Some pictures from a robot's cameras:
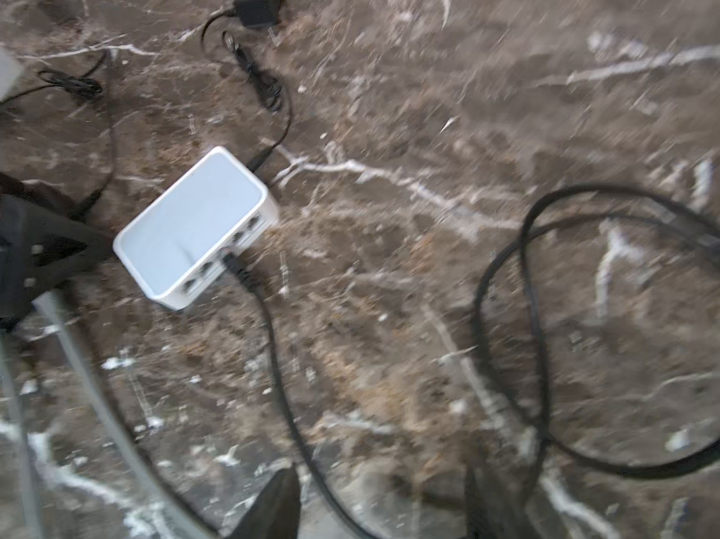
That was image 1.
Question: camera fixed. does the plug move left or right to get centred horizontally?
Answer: right

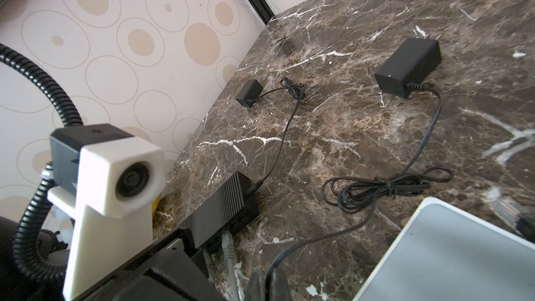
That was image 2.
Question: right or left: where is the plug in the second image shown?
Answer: right

